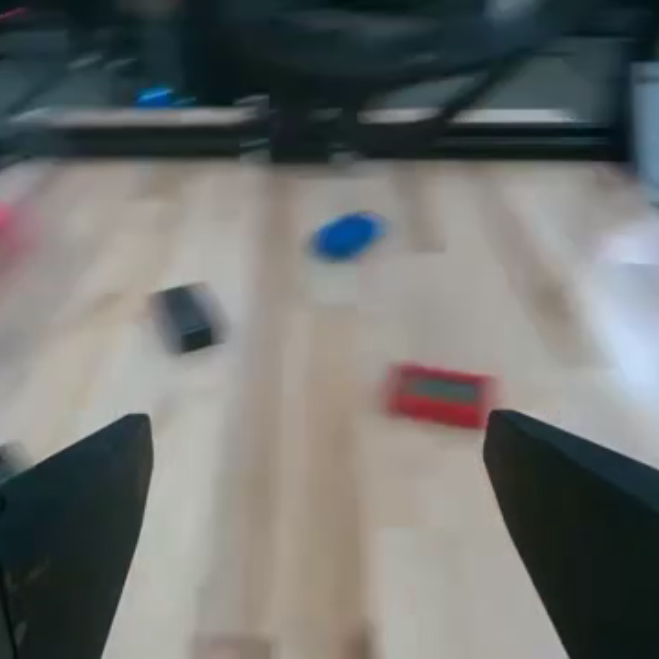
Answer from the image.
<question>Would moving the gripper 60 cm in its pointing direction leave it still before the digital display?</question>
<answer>no</answer>
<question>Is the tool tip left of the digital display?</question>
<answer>yes</answer>
